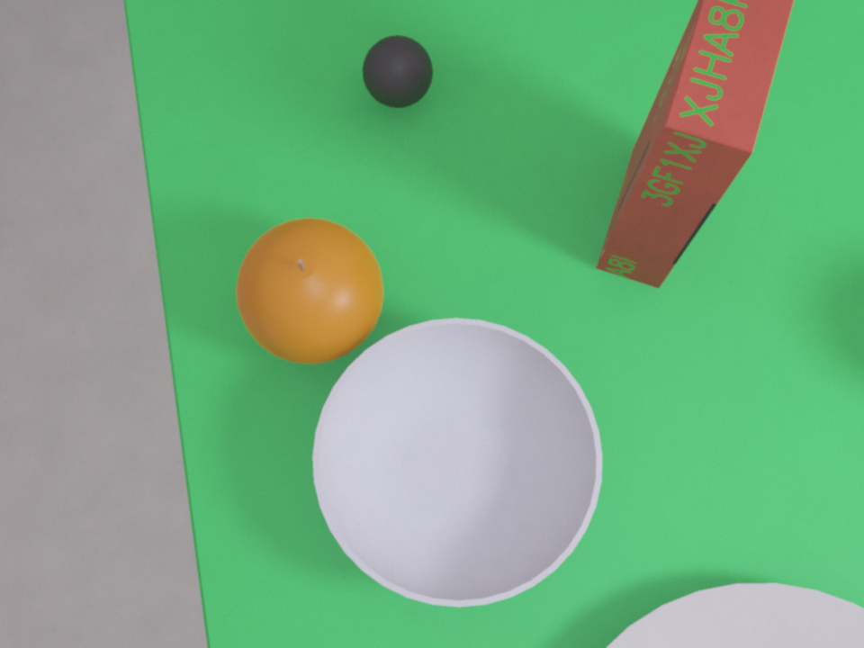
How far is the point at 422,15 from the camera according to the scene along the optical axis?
650mm

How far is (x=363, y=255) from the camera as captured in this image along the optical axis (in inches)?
21.22

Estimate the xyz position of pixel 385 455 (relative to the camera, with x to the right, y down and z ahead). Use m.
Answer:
(-0.026, 0.073, 0.563)

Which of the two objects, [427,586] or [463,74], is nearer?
[427,586]

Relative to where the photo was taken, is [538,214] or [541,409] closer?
[541,409]

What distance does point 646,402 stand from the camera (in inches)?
22.77

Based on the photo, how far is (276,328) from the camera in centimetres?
52.6

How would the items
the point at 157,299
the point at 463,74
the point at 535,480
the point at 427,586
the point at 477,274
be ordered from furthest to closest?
the point at 157,299, the point at 463,74, the point at 477,274, the point at 535,480, the point at 427,586

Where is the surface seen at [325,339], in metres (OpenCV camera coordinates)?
(-0.056, 0.008, 0.529)

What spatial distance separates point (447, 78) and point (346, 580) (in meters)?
0.312

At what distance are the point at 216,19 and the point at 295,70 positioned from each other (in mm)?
64

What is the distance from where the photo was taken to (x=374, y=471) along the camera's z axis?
558 mm

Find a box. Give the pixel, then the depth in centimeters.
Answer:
(695, 135), 42.9 centimeters

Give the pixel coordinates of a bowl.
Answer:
(457, 462)

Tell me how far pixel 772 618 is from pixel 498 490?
15.7 cm

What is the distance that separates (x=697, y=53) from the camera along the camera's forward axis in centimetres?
44.0

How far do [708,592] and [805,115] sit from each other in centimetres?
30.3

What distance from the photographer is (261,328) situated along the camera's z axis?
531 millimetres

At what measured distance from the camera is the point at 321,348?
1.750ft
